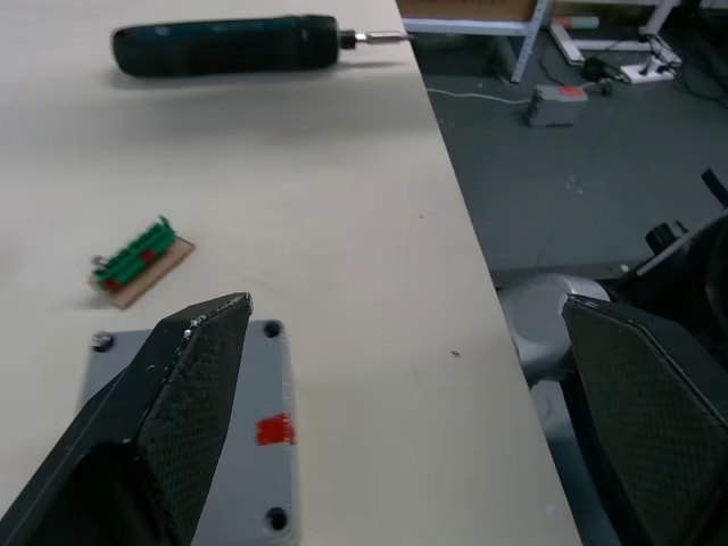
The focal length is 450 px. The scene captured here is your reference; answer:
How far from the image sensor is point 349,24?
1.377 ft

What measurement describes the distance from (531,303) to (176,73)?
341 millimetres

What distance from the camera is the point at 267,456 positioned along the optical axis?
144 millimetres

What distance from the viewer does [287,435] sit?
0.149 m

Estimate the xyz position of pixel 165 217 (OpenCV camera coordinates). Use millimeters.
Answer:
(-121, -33, 271)

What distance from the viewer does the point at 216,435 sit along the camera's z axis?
0.080 metres

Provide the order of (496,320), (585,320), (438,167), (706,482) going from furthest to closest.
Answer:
1. (438,167)
2. (496,320)
3. (585,320)
4. (706,482)

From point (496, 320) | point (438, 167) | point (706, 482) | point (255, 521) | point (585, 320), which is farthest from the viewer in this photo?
point (438, 167)

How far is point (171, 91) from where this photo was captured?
344 millimetres

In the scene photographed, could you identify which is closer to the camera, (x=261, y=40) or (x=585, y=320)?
(x=585, y=320)

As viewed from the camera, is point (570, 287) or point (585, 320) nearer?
point (585, 320)

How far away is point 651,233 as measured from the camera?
20.19 inches

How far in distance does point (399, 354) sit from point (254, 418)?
0.097 m

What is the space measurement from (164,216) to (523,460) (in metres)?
0.239

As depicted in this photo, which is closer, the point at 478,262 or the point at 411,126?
the point at 478,262

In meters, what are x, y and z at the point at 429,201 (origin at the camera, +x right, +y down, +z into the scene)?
(0.043, -0.046, 0.296)

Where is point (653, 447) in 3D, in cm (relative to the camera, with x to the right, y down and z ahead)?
(4.6, 2.8, 7.0)

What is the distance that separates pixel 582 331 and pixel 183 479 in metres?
0.079

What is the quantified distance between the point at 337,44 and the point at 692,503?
373 millimetres

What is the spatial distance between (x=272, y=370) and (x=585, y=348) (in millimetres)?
108

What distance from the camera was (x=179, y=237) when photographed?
261 millimetres

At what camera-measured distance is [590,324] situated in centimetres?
8.9

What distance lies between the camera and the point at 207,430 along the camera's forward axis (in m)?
0.075
